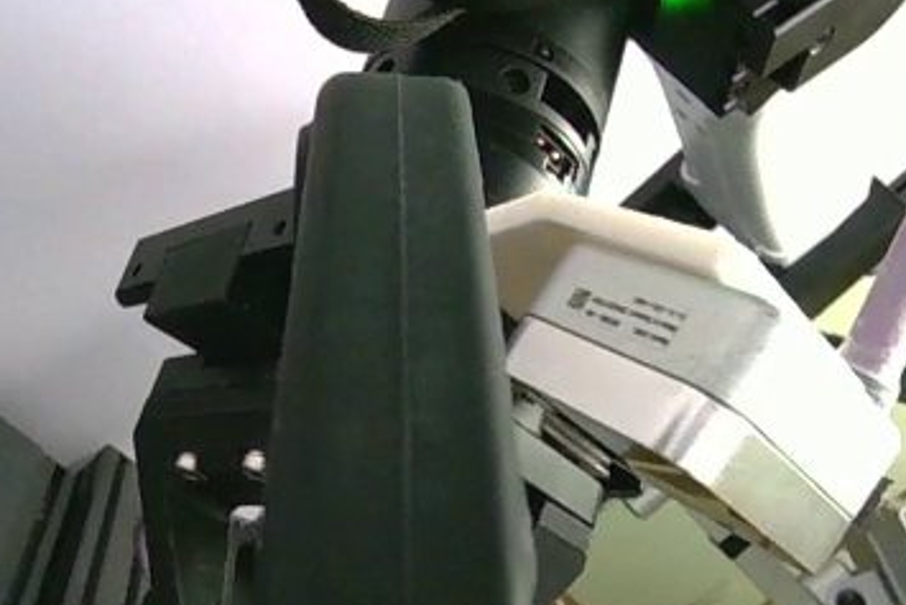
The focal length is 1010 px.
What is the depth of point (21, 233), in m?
0.697
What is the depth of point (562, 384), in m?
0.133
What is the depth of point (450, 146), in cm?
7.7
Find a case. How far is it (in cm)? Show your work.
Pixel: (394, 552)
Opposite edges: (266, 542), (529, 542)
Span in the image = 529 - 266 = 263 px
Physical span: about 1.5 cm
Distance from the camera = focal length * physical span / span in the image = 1010 * 1.5 / 263 = 5.8 cm
